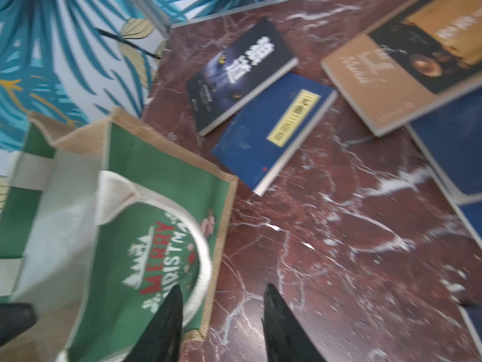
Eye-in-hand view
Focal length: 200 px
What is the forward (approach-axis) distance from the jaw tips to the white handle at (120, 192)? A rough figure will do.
Still 8 centimeters.
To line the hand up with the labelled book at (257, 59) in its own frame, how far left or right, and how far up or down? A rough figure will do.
It's 6 centimeters right and 10 centimeters up in the gripper's frame.
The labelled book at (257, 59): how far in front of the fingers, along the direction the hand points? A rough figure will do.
That'd be 37 centimeters.
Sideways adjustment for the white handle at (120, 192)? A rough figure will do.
Close to 8 centimeters left.
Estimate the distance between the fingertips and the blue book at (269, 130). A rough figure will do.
It measures 29 centimeters.
